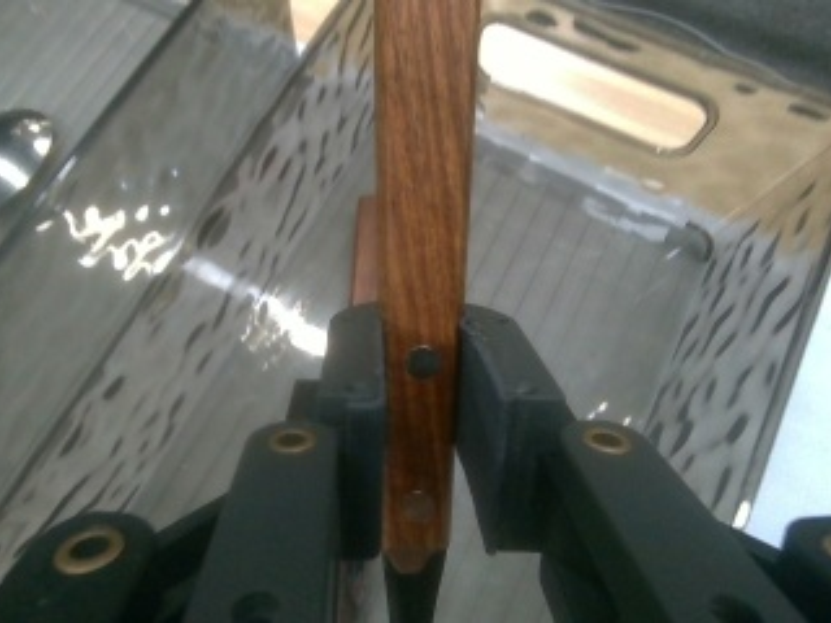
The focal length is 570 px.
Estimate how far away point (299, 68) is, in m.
0.16
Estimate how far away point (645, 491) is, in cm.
5.9
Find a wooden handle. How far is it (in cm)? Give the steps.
Position in the image: (427, 29)
Opposite edges: (380, 286), (463, 286)
Size in the image = 463 - 380 = 83 px
Physical size ≈ 1.2 cm
Depth = focal length · physical size / size in the image = 570 · 1.2 / 83 = 8.2 cm
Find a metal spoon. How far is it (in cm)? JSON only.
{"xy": [6, 146], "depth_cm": 24.0}
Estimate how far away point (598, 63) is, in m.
0.18
